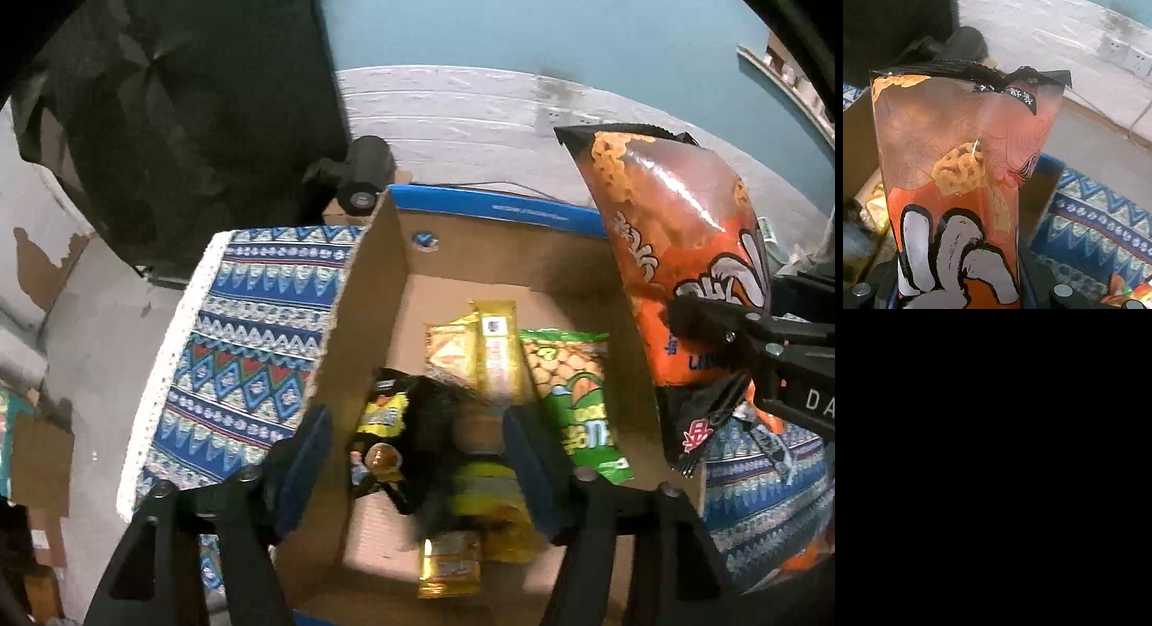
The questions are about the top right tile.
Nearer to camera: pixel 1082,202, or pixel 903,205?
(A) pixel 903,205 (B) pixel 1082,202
A

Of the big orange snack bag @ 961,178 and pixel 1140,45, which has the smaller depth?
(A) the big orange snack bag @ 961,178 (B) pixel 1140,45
A

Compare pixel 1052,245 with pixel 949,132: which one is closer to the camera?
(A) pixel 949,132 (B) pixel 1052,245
A

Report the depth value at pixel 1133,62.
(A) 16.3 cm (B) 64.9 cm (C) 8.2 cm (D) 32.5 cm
B

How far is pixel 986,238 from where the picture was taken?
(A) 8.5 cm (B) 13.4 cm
A

